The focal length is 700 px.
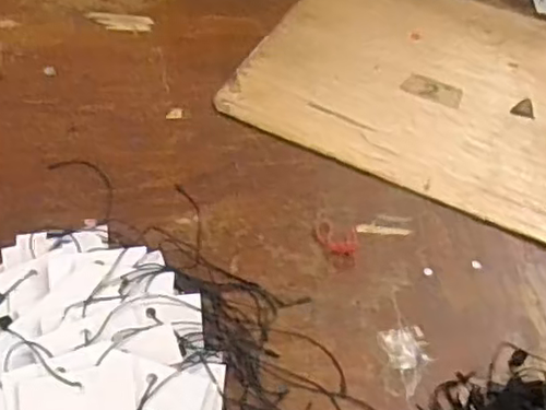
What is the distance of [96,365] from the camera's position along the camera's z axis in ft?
1.053

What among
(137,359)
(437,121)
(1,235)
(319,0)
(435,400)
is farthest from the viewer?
(319,0)

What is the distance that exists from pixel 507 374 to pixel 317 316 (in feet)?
0.345

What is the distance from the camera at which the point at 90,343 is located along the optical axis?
332 mm

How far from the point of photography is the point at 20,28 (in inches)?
21.13

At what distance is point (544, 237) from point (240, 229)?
7.59 inches

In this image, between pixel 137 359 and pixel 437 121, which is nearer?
pixel 137 359

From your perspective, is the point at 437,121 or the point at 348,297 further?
the point at 437,121

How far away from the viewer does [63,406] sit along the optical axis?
12.32 inches

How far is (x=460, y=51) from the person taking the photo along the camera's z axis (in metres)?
0.568

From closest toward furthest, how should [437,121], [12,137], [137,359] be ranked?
[137,359] → [12,137] → [437,121]

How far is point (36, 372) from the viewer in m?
0.318

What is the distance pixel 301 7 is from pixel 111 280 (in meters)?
0.325

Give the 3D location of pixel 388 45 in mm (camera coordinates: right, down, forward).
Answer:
(93, -129, 564)

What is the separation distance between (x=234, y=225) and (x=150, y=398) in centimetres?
14.1

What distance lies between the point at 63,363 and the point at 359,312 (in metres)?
0.166

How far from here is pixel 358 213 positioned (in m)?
0.450

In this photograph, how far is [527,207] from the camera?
0.467 metres

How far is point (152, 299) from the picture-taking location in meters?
0.351

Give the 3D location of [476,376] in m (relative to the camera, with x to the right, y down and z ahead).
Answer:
(0.109, 0.091, 0.384)

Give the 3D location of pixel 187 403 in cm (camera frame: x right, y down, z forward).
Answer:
(-3.9, 8.9, 31.9)

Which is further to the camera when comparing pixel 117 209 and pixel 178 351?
pixel 117 209

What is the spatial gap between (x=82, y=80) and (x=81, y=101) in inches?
0.93
